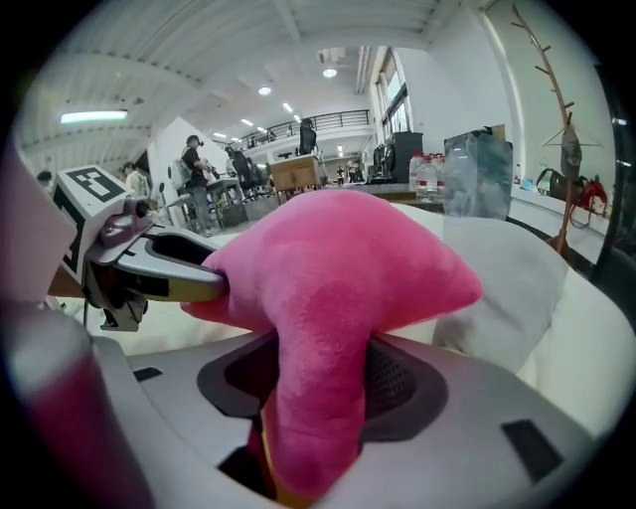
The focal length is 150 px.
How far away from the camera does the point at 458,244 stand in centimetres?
23.8

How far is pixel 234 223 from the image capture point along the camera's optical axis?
8.262ft

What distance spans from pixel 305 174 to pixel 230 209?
5.278 feet

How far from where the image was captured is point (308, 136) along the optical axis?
2.019m

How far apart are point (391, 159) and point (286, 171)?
1.792 m

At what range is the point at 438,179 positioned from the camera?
4.656ft

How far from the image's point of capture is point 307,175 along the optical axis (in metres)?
1.820

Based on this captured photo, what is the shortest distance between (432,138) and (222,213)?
13.418ft

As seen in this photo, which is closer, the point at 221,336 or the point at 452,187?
the point at 221,336

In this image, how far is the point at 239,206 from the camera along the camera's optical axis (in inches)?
95.91

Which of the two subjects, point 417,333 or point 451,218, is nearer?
point 417,333

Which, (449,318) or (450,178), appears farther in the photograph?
(450,178)

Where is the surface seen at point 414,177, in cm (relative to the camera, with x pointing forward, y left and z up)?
(170.4, -123.7, 106.8)

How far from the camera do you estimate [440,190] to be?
4.789ft

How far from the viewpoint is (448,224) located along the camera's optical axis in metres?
0.290

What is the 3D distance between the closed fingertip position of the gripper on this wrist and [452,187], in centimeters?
190.7

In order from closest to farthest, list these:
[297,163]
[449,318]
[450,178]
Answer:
[449,318]
[450,178]
[297,163]

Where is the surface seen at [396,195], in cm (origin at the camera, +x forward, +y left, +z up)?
(180.6, -97.1, 81.6)

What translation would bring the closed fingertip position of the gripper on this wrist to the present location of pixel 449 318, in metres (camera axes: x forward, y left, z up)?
(0.076, -0.203, -0.043)

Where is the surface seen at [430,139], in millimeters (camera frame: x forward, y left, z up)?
(1969, -1966, 2137)

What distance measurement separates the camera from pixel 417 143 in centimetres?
188.9

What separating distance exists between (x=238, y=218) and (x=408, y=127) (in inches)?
192.27

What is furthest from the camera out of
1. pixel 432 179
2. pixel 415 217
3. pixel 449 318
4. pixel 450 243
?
pixel 432 179

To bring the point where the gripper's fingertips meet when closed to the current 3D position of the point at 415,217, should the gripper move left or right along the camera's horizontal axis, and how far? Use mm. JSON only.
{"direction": "right", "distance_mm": 234}

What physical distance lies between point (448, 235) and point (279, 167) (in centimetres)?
210.8

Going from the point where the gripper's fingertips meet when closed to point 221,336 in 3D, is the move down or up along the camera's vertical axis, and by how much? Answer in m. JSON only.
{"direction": "down", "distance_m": 0.079}

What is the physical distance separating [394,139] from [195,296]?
298.7 centimetres
